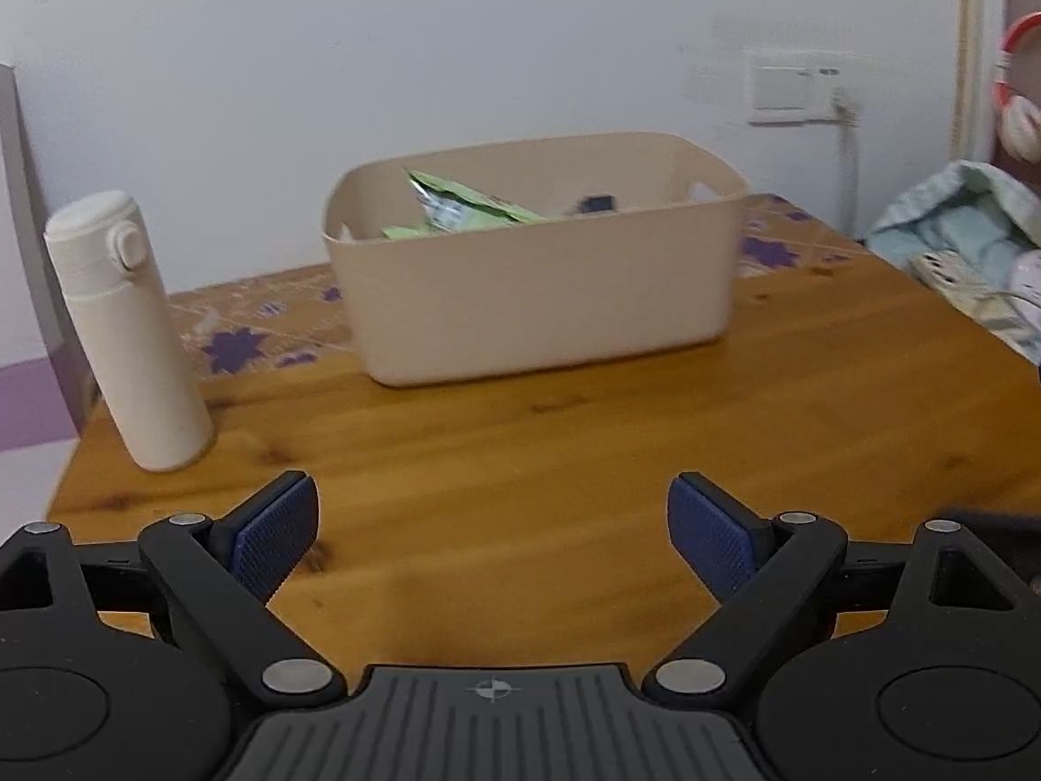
1. Which way would a fan aimed from the green snack packet at pixel (461, 203) at the cream thermos bottle at pixel (126, 328) push the air, left or right as seen by the camera?
left
2. With the camera turned upside down around its lens axis, which side of the cream thermos bottle at pixel (126, 328) would the green snack packet at pixel (461, 203) be on, left or right?
left
